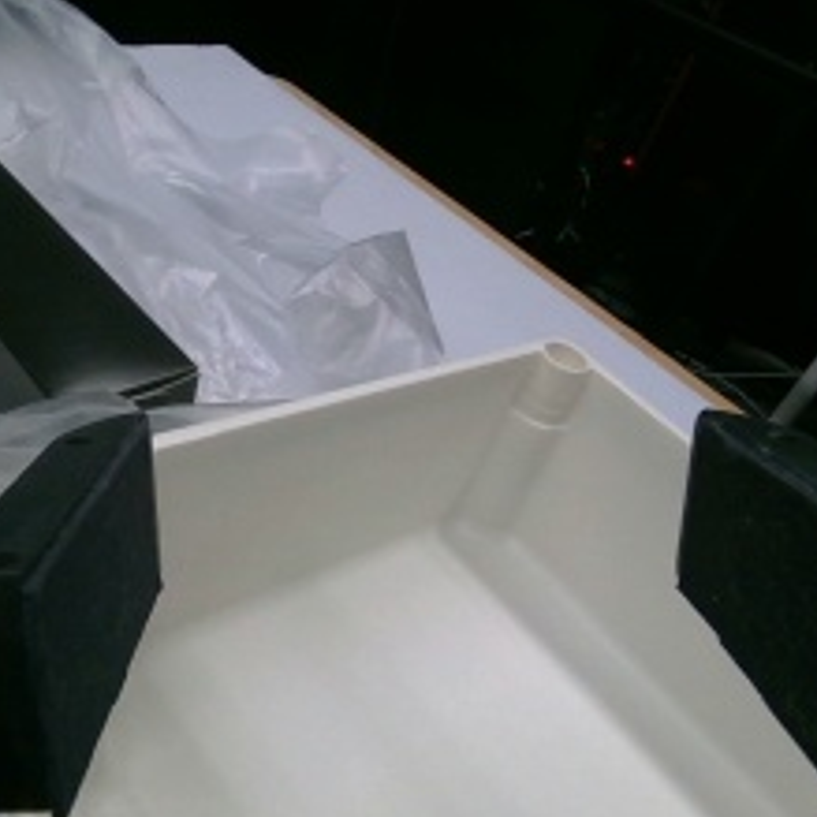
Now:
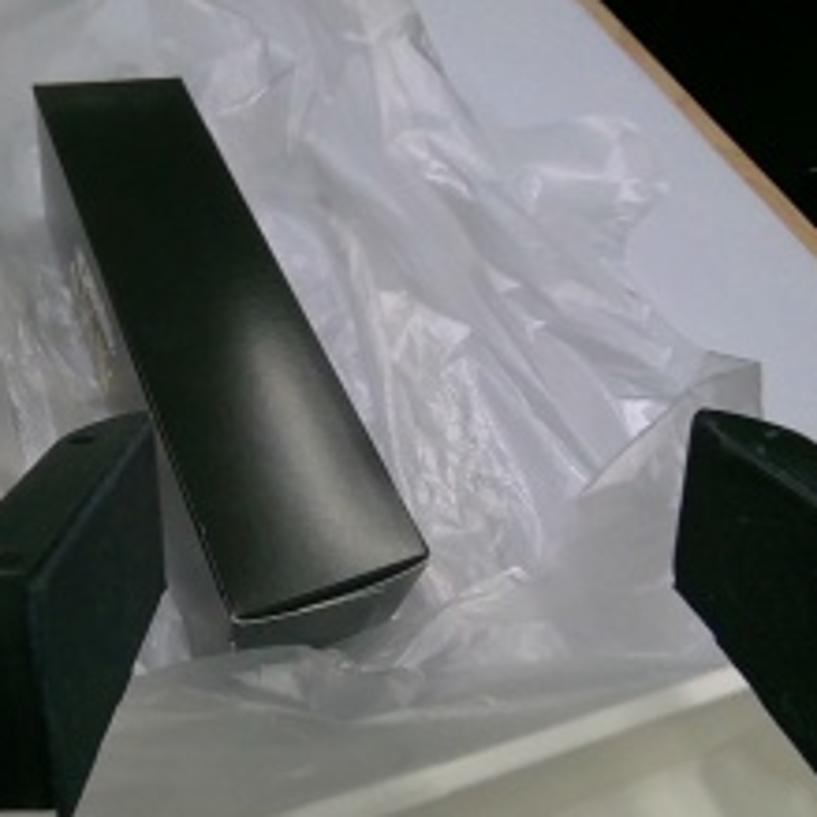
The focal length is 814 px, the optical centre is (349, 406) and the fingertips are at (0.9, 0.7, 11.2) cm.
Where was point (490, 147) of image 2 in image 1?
[211, 155]
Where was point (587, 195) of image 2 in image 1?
[291, 183]
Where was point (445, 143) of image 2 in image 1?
[177, 160]
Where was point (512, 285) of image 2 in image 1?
[242, 237]
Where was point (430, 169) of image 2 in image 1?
[169, 176]
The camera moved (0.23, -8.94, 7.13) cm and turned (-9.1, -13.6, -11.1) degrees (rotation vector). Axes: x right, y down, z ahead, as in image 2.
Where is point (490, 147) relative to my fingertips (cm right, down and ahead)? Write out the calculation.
In image 1: (211, 155)
Lens distortion: small
Without the rotation = (211, 155) rotated by (9.1, 13.6, 11.1) degrees = (469, 2)
Parallax in y = 2 - 147 = -145 px
Pixels from centre = 2 - 406 = -404 px
Depth = (focal length * move down - pixels from centre * move ahead) / parallax = (814 * (-8.94) - (-404) * 7.13) / (-145) = (-7277.16 - (-2880.52)) / (-145) = -4396.64 / (-145) = 30.3 cm
Right of the camera = (x - centre x) * depth / focal length = (490 - 349) * 30.3 / 814 = 5.2 cm
Down from the camera = (y - centre y) * depth / focal length = (147 - 406) * 30.3 / 814 = -9.6 cm
From the fingertips = (right, down, depth) - fingertips = (5.2, -9.6, 30.3) - (0.9, 0.7, 11.2) = (4.3, -10.3, 19.1) cm
Would the fingertips close on that exact spot? no
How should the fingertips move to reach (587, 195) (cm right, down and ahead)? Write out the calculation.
In image 1: (291, 183)
Lens distortion: small
Without the rotation = (291, 183) rotated by (9.1, 13.6, 11.1) degrees = (548, 43)
Parallax in y = 43 - 195 = -152 px
Pixels from centre = 43 - 406 = -363 px
Depth = (focal length * move down - pixels from centre * move ahead) / parallax = (814 * (-8.94) - (-363) * 7.13) / (-152) = (-7277.16 - (-2588.19)) / (-152) = -4688.97 / (-152) = 30.8 cm
Right of the camera = (x - centre x) * depth / focal length = (587 - 349) * 30.8 / 814 = 9.0 cm
Down from the camera = (y - centre y) * depth / focal length = (195 - 406) * 30.8 / 814 = -8.0 cm
From the fingertips = (right, down, depth) - fingertips = (9.0, -8.0, 30.8) - (0.9, 0.7, 11.2) = (8.1, -8.7, 19.6) cm
Would the fingertips close on that exact spot? no
